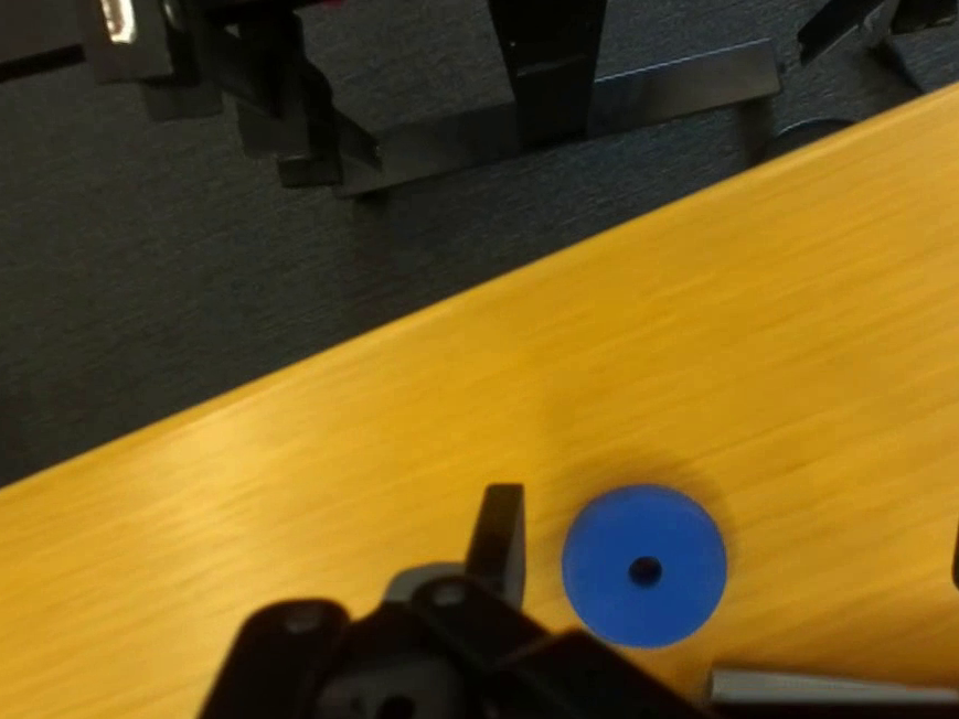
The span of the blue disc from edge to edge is 4 centimeters.
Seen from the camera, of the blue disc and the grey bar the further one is the grey bar.
